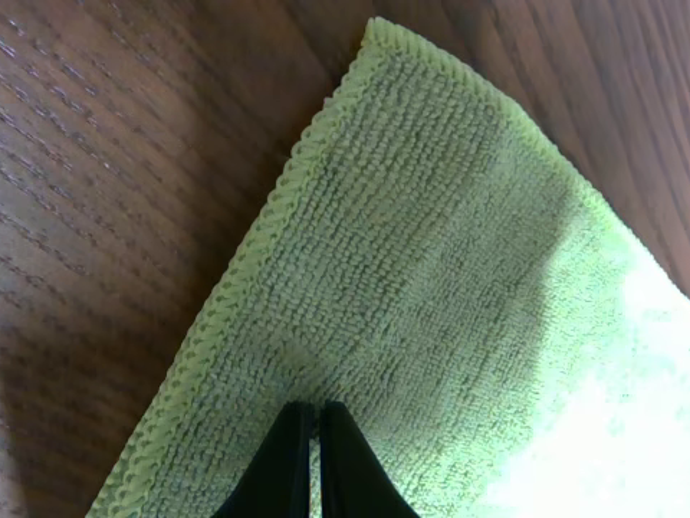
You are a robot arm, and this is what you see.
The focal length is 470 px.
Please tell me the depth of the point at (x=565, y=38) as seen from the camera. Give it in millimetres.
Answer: approximately 114 mm
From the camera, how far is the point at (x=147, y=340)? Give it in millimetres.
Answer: approximately 79 mm
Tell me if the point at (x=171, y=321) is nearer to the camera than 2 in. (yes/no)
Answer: no
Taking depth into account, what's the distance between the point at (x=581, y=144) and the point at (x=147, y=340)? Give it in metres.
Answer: approximately 0.117 m
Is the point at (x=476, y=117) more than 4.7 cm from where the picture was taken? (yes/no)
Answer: yes
